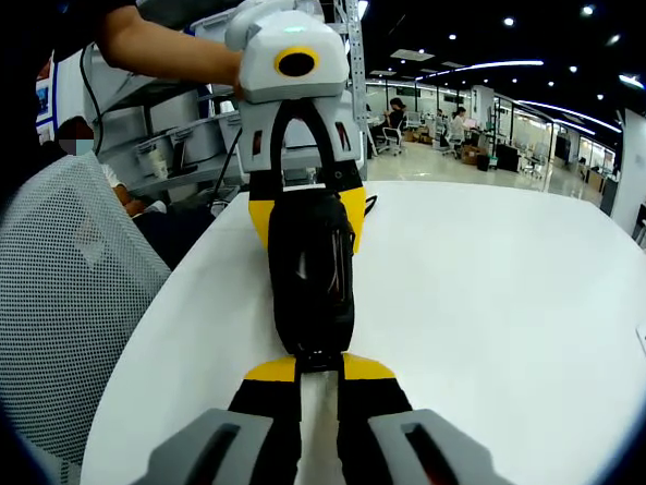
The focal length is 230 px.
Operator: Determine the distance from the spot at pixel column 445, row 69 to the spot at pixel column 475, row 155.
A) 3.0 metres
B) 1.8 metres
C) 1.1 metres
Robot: A) 3.0 metres
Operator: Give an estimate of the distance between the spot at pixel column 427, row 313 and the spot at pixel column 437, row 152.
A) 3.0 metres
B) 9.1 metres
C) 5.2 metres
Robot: C) 5.2 metres
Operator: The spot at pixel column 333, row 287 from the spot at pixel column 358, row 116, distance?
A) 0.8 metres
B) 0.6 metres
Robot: A) 0.8 metres
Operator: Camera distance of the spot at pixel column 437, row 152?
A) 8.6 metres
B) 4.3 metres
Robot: B) 4.3 metres
